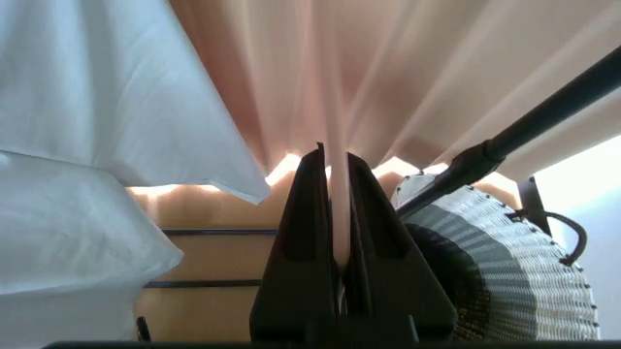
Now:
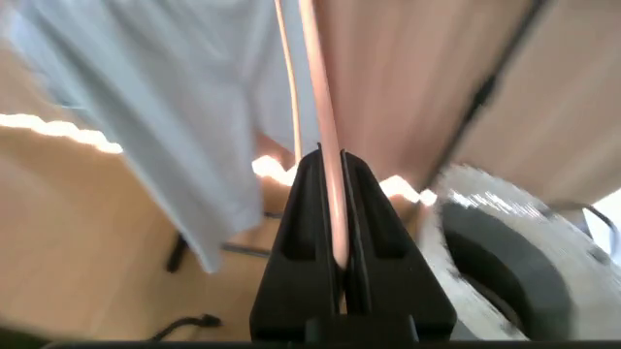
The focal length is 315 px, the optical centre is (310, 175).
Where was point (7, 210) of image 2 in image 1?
out of view
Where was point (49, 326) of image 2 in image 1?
out of view
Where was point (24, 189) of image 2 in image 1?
out of view
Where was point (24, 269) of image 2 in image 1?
out of view
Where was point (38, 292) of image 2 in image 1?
out of view
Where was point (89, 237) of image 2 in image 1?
out of view
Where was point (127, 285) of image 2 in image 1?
out of view
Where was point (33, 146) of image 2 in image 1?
out of view
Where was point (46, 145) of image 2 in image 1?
out of view
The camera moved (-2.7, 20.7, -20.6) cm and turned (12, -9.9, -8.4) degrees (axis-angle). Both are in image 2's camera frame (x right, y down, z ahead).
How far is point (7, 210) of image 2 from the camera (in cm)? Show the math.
In image 1: out of view, so can't triangulate
Estimated depth ≈ 114.1 cm
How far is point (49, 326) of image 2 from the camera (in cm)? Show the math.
In image 1: out of view, so can't triangulate
Estimated depth ≈ 97.8 cm
